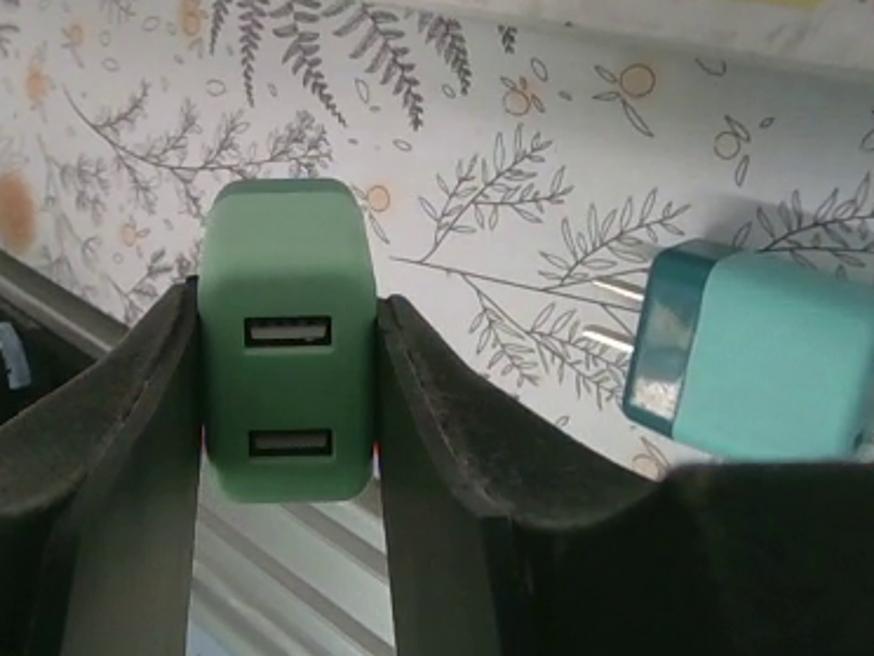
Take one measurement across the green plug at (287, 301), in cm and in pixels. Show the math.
Physical size ≈ 5.3 cm
Endpoints: (287, 179), (287, 501)
Size in pixels = 501 − 179 = 322 px
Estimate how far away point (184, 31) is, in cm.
34.4
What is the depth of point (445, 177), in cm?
26.6
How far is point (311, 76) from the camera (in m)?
0.300
